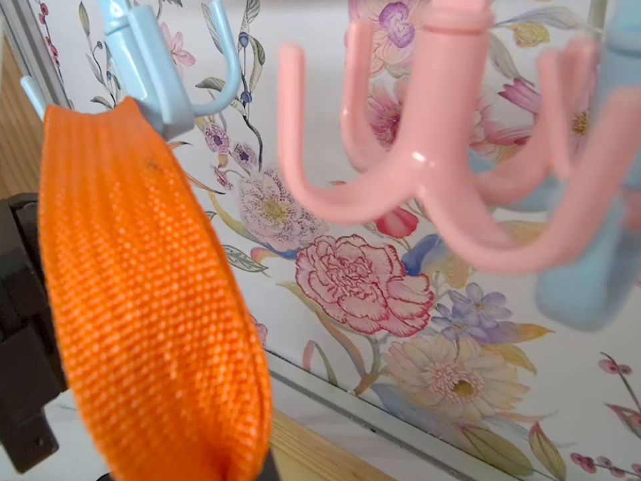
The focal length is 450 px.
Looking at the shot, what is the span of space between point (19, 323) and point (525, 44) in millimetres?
325

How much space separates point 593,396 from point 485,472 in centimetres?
14.8

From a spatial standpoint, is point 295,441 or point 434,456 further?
point 434,456

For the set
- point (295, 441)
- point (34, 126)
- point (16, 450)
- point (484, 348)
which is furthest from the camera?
point (295, 441)

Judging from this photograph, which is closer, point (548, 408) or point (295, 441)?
point (548, 408)

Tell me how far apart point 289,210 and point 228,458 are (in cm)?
43.3

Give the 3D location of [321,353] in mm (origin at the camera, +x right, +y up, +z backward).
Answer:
(-5, -133, -615)

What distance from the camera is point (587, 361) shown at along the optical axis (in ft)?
1.448

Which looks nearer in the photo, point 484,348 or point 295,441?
point 484,348

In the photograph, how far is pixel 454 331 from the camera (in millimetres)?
487

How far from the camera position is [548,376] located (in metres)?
0.468

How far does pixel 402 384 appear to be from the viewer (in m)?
0.566

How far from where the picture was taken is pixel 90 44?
0.488 metres

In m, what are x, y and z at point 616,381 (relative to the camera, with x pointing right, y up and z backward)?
(0.232, -0.102, -0.441)

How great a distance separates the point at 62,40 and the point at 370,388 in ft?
1.876

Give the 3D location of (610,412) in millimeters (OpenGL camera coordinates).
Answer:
(235, -130, -461)

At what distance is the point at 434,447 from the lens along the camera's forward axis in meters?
0.569

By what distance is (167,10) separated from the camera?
1.347 ft

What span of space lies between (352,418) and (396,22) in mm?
440

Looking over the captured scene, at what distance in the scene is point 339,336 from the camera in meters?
0.580

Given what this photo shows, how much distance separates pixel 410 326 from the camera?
513mm

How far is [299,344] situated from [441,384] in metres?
0.179

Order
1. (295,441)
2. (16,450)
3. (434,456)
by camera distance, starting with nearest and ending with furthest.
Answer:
1. (16,450)
2. (295,441)
3. (434,456)
